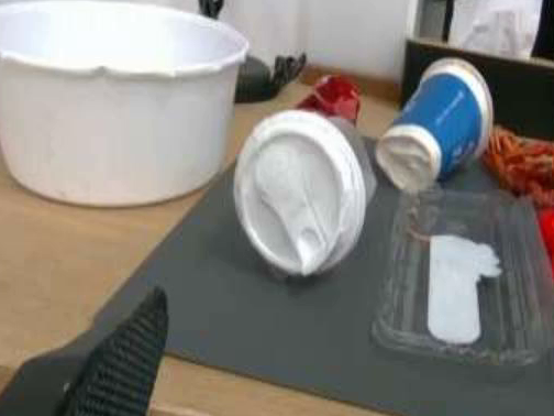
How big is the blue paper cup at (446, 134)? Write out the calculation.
Physical span ≈ 9.5 cm
Endpoints: (405, 106), (479, 156)
Span in the image = √((479 - 405)² + (156 - 106)²) = 89 px
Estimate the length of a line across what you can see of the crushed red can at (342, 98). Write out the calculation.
Physical span ≈ 5.6 cm
Endpoints: (312, 90), (360, 104)
Span in the image = √((360 - 312)² + (104 - 90)²) = 50 px
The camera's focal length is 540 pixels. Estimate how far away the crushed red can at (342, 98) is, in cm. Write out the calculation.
Depth = focal length · physical span / span in the image = 540 · 5.6 / 50 = 60.5 cm
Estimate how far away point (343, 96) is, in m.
0.592
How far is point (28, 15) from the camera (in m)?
0.499
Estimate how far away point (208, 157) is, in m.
0.476
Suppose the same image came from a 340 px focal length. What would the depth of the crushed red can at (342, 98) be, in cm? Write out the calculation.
Depth = focal length · physical span / span in the image = 340 · 5.6 / 50 = 38.1 cm
